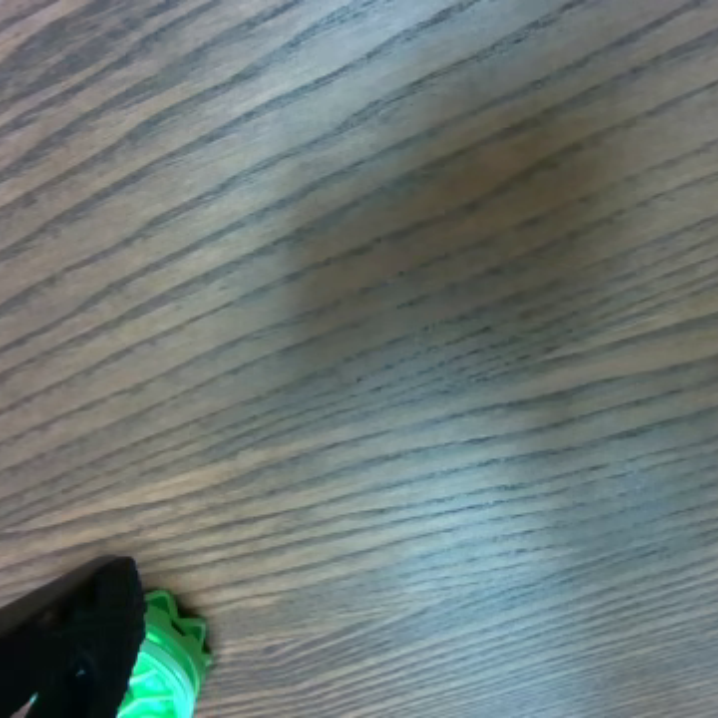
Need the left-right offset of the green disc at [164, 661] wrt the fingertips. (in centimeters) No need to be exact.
Left 8 centimeters
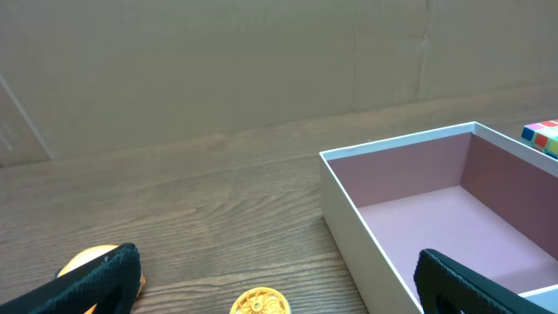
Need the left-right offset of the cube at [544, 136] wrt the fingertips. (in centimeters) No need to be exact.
Right 33 centimeters
